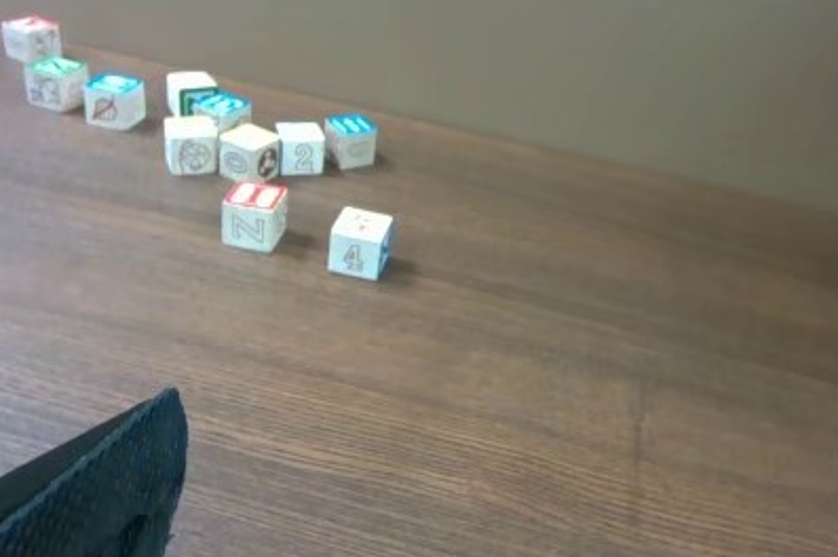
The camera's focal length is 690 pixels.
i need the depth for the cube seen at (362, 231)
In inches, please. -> Maybe 15.7 in.
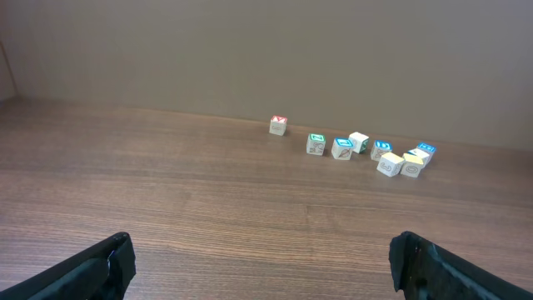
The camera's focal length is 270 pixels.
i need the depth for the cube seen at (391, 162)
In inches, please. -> Maybe 18.6 in.
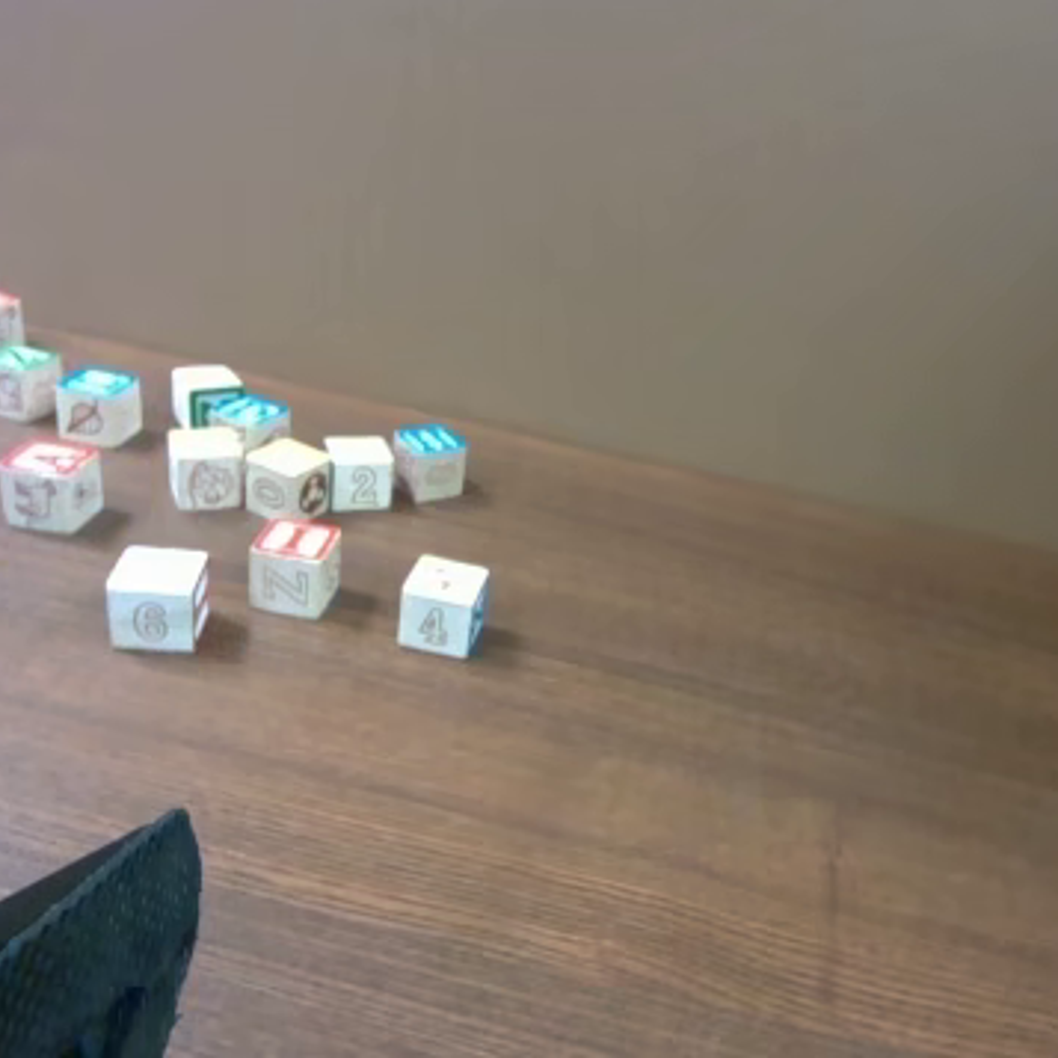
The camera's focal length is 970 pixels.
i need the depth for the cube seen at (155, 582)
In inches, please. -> Maybe 14.3 in.
